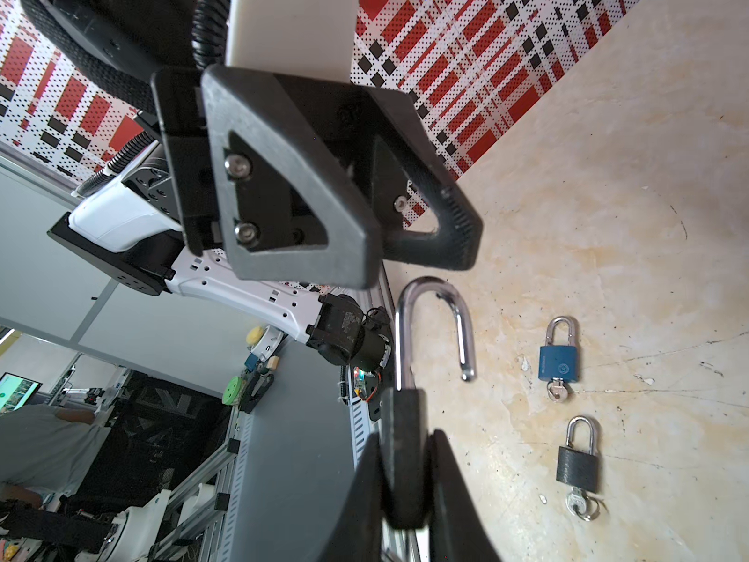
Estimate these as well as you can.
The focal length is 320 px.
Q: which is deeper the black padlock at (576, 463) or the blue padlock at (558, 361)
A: the blue padlock
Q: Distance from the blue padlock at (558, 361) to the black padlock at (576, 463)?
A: 90 millimeters
